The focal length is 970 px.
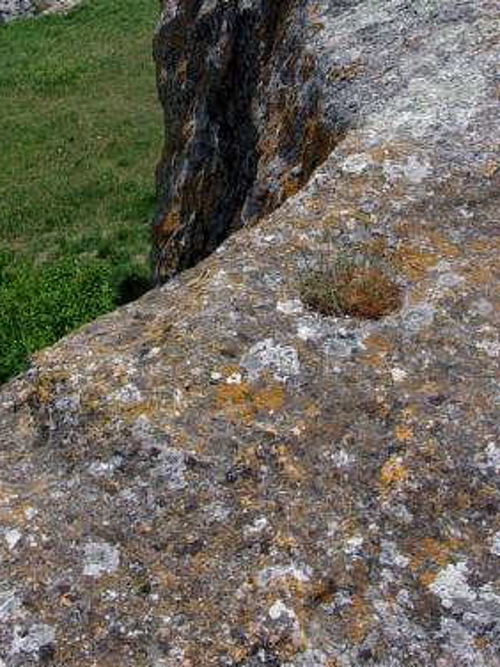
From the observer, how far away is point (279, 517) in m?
4.48

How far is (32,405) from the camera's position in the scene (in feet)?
16.6

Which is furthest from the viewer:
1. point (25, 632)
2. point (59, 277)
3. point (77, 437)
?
point (59, 277)

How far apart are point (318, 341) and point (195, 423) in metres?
0.81

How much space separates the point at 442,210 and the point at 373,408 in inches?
62.0

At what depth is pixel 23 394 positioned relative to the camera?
512cm

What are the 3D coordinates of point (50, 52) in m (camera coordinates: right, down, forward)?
(-6.96, -9.77, 32.79)

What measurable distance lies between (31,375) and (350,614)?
6.75 ft

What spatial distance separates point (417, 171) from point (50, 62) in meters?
27.4

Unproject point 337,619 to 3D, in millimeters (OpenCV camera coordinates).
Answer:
(354, 1156, 4217)

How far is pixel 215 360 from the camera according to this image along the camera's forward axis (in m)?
5.07

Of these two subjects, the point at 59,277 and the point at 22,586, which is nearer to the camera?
the point at 22,586

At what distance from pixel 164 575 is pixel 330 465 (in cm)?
92

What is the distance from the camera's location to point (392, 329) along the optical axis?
523cm

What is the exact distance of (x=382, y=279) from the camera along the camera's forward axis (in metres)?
5.42

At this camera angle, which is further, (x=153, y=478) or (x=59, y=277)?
(x=59, y=277)

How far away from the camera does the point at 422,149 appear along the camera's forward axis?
20.3 feet

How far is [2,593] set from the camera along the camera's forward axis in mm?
4218

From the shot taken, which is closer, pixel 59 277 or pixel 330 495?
pixel 330 495

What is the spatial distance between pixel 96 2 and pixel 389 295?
35393 mm

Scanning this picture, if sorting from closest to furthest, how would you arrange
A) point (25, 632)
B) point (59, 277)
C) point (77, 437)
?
point (25, 632)
point (77, 437)
point (59, 277)

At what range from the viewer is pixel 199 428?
479 centimetres

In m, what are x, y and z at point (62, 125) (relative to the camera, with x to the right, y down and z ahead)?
(-5.16, -5.73, 26.19)
